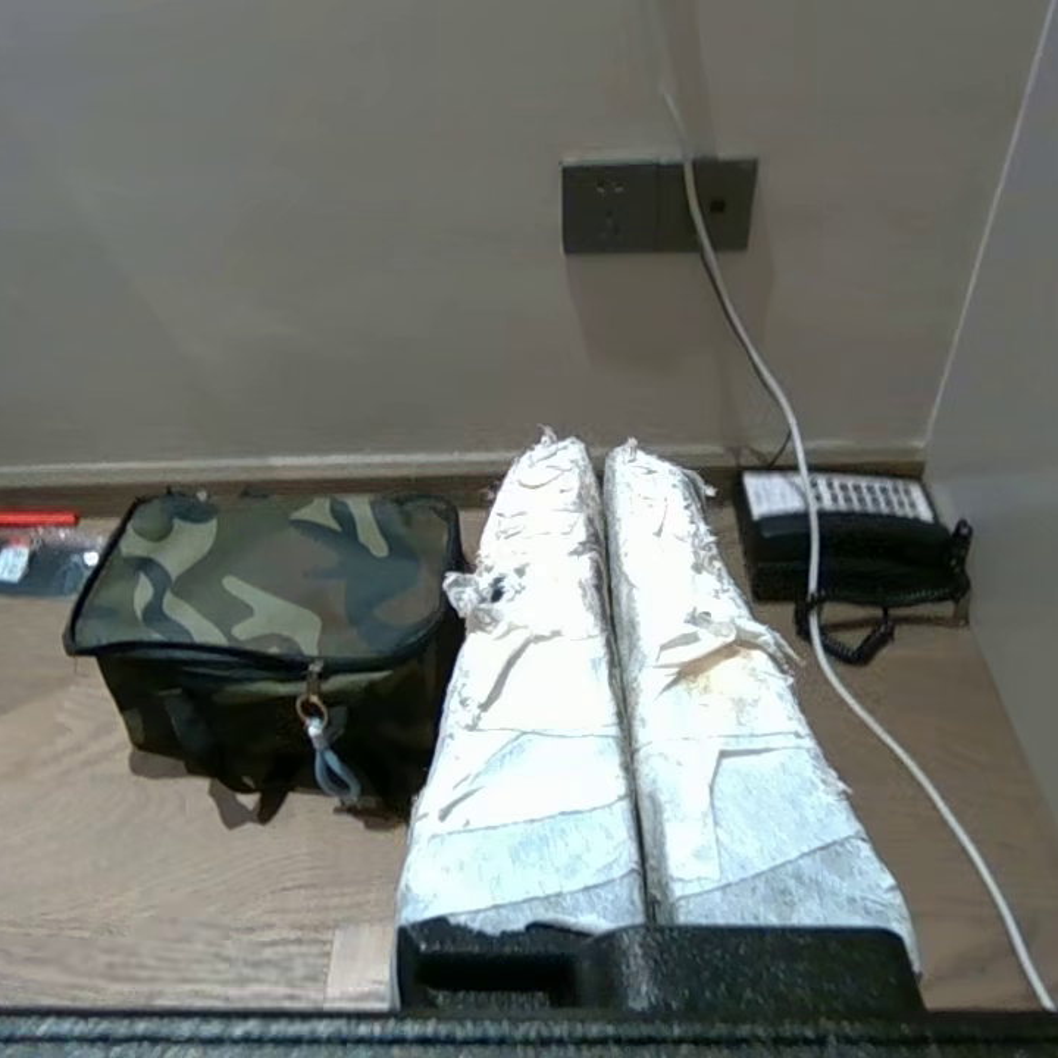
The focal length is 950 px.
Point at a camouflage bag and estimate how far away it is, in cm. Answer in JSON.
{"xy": [266, 622], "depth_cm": 77.1}
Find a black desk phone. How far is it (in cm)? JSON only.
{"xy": [894, 560], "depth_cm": 93.8}
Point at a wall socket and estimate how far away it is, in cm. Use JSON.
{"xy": [625, 200], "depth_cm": 86.0}
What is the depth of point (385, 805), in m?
0.832
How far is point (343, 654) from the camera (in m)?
0.750
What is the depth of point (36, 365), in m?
0.999
